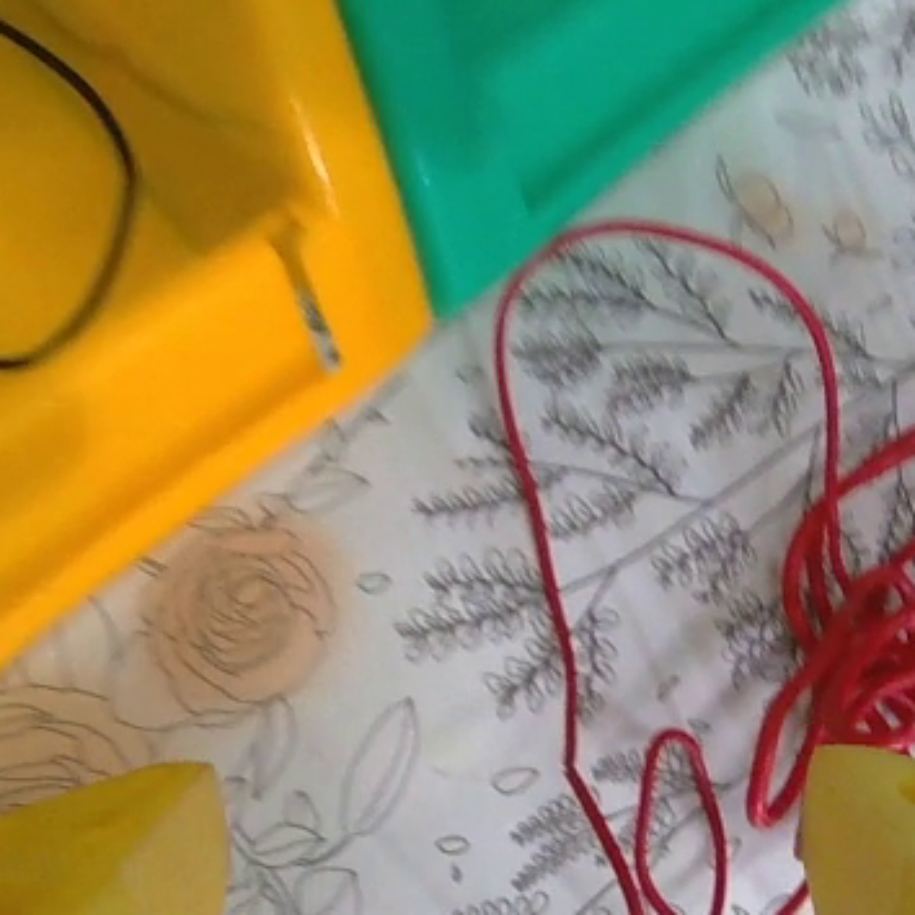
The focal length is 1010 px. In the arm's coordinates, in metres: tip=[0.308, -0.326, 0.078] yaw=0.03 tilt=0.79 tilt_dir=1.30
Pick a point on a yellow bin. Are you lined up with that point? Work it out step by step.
Yellow bin: at (174, 461)
Going straight down, the gripper lands at: (397, 782)
Offset right in the image ≈ -0.033 m
Offset up in the image ≈ 0.037 m
Image right, in the arm's axes = (cos(yaw), sin(yaw)) = (cos(0.03), sin(0.03)) = (1.000, 0.030)
Image up, in the arm's axes = (-sin(yaw), cos(yaw)) = (-0.030, 1.000)
Move = offset right * image right + offset up * image up = -0.033 * (1.000, 0.030) + 0.037 * (-0.030, 1.000) = (-0.034, 0.036) m
Goal = tip + move = (0.308, -0.326) + (-0.034, 0.036) = (0.274, -0.290) m
Distance to move = sqrt((-0.034)^2 + 0.036^2) = 0.050 m
Lined up (within 0.02 m)? 0.050 >= 0.02, so no
